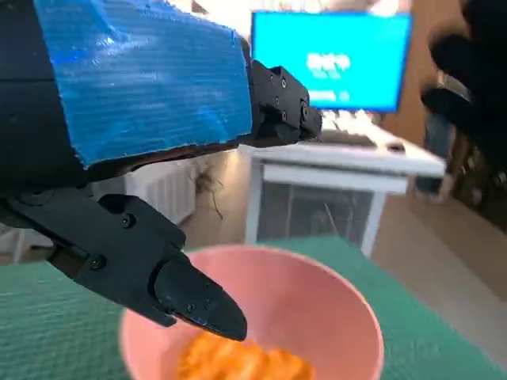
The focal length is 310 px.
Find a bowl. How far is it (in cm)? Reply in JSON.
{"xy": [332, 309], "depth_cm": 27.7}
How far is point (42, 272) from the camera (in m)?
0.416
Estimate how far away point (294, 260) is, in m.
0.314
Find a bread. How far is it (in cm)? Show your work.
Location: (238, 362)
Edges: (181, 356), (297, 356)
Size in the image = 297 - 181 = 116 px
True size ~ 9.2 cm
Distance = focal length * true size / size in the image = 310 * 9.2 / 116 = 24.6 cm
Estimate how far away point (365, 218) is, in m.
1.376
